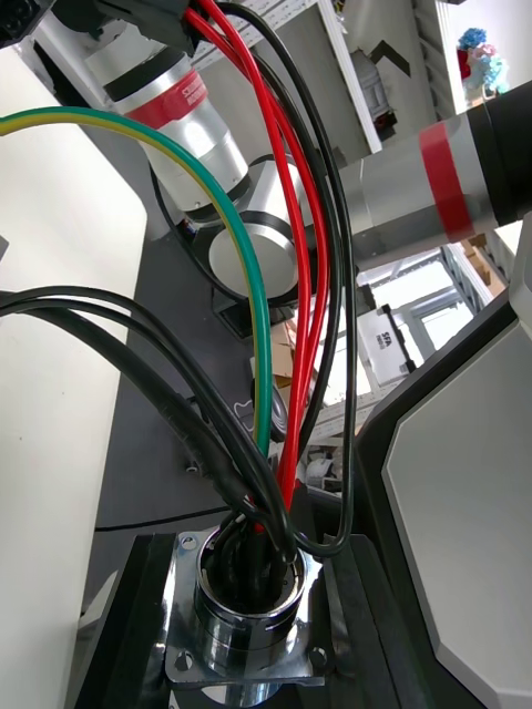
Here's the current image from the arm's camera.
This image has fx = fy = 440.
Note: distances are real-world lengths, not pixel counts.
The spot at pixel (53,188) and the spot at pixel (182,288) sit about 5.8 feet from each other.
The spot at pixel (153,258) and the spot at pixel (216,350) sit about 2.0 feet from each other.
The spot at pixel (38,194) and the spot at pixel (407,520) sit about 2.0 feet from each other.
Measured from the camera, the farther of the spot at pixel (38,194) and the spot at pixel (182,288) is the spot at pixel (182,288).
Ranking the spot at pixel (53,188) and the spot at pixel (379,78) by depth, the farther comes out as the spot at pixel (379,78).
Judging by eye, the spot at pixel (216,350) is 8.2 feet from the camera.
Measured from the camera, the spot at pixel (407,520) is 0.6 feet away.
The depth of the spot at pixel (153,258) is 7.3 feet.
